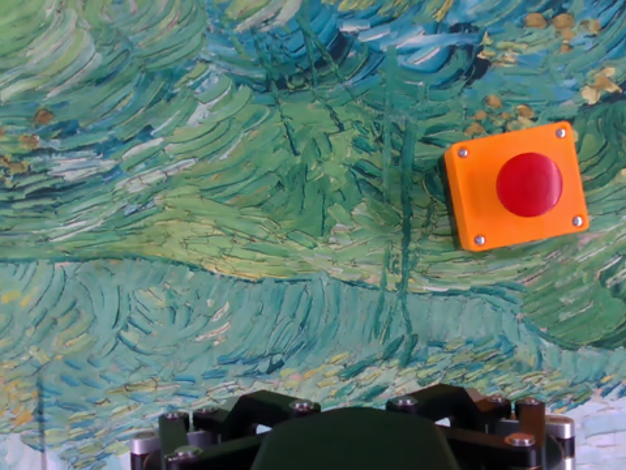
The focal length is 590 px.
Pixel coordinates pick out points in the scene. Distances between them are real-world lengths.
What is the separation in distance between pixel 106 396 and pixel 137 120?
20.5 centimetres

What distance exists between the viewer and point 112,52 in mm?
449

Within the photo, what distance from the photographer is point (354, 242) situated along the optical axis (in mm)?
438

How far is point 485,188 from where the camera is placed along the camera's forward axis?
0.372 meters

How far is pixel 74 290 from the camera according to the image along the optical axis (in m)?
0.451

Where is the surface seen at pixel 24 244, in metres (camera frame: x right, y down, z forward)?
(-0.212, 0.007, 0.453)

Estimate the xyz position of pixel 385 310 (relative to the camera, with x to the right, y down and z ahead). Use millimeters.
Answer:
(54, 56, 439)

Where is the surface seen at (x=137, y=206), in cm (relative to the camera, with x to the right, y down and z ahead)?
(-12.9, -2.1, 44.8)

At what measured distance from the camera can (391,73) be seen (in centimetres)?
43.9

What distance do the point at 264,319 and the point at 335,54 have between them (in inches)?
8.04

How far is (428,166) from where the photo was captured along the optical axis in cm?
43.7

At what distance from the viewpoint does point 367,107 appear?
440 millimetres

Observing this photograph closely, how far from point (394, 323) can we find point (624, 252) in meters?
0.181

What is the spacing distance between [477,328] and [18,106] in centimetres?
37.7

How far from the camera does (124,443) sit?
44.9 cm

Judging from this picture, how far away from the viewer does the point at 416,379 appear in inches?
17.22

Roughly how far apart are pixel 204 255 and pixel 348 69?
0.575 ft

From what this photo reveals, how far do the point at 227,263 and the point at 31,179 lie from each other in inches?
6.11
